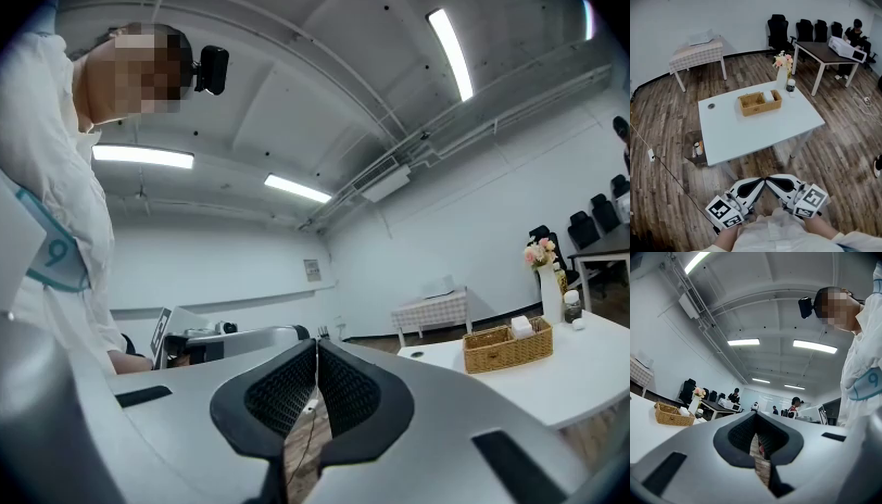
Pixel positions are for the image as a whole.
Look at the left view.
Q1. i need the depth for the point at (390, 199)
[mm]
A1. The depth is 3129 mm.

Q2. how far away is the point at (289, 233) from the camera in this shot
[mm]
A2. Its depth is about 3739 mm.

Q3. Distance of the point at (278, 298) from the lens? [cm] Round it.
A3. Around 301 cm.

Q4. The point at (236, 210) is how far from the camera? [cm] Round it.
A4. Roughly 266 cm.

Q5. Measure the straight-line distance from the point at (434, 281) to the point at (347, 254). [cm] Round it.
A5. approx 211 cm

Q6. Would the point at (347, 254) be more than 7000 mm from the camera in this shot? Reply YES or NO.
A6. NO

